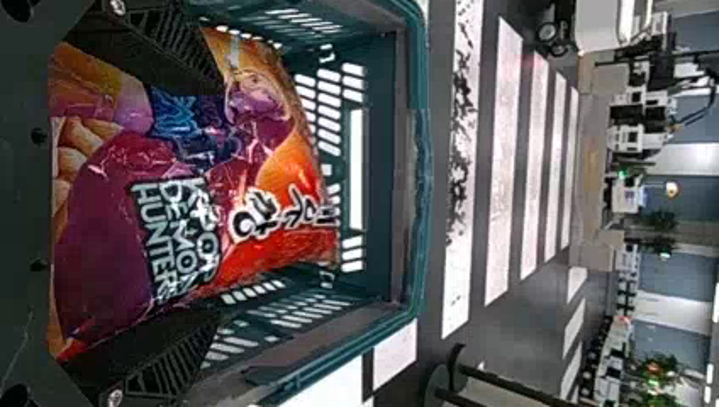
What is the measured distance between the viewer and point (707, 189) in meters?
9.991

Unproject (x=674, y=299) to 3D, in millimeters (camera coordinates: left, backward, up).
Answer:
(-9130, -10584, -2838)

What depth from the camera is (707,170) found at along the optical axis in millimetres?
9974

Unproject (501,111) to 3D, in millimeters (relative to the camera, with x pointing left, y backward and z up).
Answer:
(-1110, -2879, 713)

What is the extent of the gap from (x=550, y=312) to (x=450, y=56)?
13.492 feet

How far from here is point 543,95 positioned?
3.817 metres

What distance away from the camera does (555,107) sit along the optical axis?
4235 millimetres

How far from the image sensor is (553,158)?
4.326 metres

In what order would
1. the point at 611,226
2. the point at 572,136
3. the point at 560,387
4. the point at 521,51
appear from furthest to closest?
the point at 611,226
the point at 560,387
the point at 572,136
the point at 521,51

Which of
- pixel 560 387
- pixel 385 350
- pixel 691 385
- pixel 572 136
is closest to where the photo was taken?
pixel 385 350

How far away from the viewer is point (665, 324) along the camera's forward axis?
35.127 feet

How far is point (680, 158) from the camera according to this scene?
10.278 metres

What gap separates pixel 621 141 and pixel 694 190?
16.854ft

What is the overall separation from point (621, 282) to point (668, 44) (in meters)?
7.098

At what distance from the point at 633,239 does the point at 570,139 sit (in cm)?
833.9

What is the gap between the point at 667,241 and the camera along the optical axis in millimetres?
10547

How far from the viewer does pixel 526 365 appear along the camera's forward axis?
4165mm

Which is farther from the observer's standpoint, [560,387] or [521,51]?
[560,387]

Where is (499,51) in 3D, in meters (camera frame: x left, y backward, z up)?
(-1.054, -2.761, 1.134)

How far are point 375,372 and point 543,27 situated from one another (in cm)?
336.6

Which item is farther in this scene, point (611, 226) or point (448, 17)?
point (611, 226)

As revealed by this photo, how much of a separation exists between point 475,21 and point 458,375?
2409 mm

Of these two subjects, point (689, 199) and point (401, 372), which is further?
point (689, 199)
